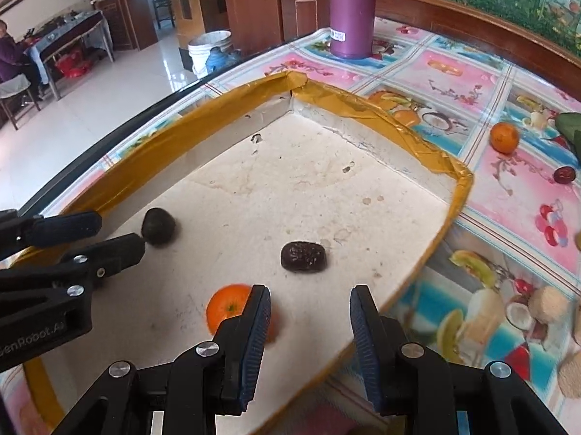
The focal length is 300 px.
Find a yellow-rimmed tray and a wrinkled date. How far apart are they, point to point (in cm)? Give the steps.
Yellow-rimmed tray: pixel (330, 171), depth ≈ 22.8 cm
Wrinkled date: pixel (303, 256), depth ≈ 16.8 cm
Offset in the image plane ≈ 6.1 cm
Depth offset = 22.8 - 16.8 = 6.0 cm
Distance = √(offset in the image plane² + depth offset²) = √(6.1² + 6.0²) = 8.6 cm
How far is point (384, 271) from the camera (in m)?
0.176
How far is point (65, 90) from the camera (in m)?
2.369
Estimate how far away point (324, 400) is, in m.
0.133
